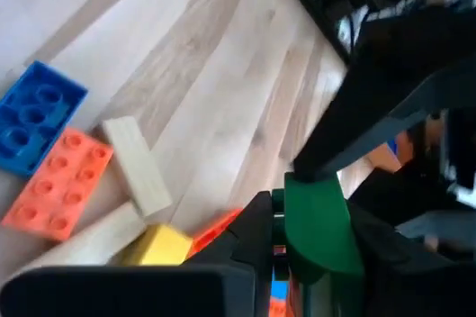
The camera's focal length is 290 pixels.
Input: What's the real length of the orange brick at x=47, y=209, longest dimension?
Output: 63 millimeters
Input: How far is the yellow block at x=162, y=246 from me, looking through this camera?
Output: 200 millimeters
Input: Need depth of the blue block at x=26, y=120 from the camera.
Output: 170 millimeters
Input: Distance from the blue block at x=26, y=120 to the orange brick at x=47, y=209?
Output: 54 millimeters
